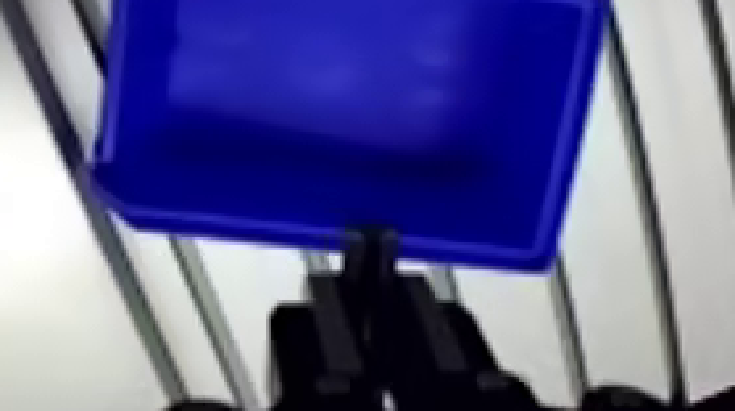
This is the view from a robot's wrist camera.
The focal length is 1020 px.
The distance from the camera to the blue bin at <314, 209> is 36.3 centimetres.
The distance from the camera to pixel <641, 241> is 45.3 centimetres.
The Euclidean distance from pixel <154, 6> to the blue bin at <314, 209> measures 9.4 centimetres.
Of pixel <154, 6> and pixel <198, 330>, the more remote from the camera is pixel <198, 330>.
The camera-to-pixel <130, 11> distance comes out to 34.3 centimetres.
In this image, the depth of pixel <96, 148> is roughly 36.3 centimetres.
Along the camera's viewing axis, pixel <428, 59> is 40.7 centimetres out.
